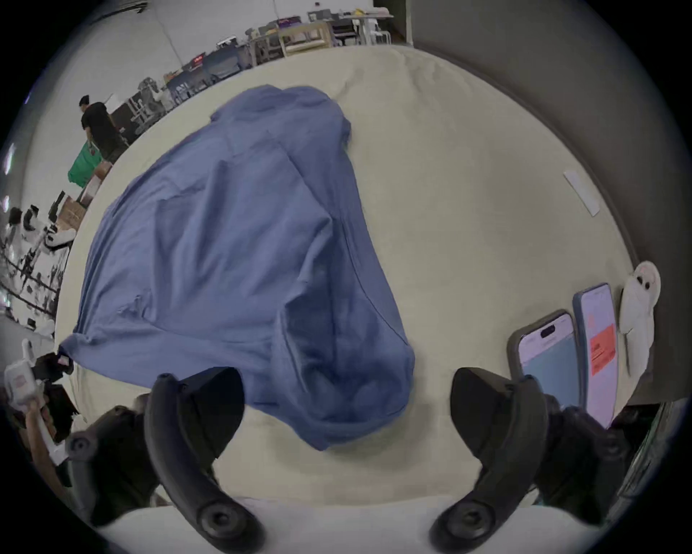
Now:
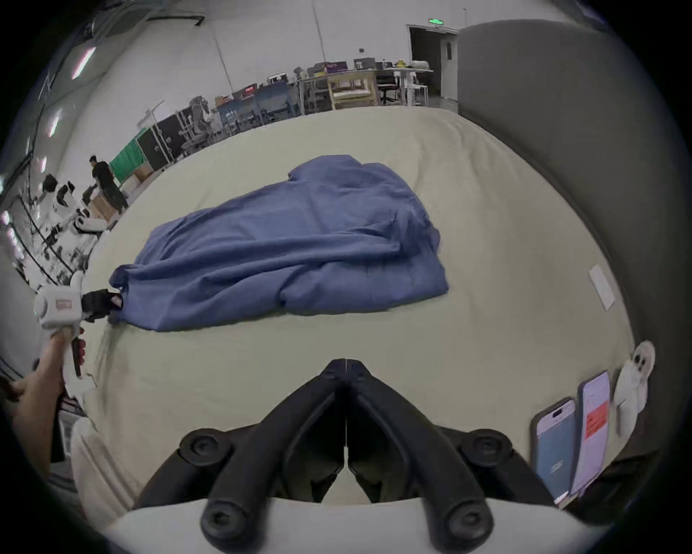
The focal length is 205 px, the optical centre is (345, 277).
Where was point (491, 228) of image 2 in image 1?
[425, 120]
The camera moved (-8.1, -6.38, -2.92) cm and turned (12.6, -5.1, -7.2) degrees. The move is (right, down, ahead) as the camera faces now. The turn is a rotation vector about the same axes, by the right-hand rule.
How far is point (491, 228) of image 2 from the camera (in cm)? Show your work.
In image 1: (425, 120)
Lens distortion: too large to triangulate
Estimated depth ≈ 26.0 cm
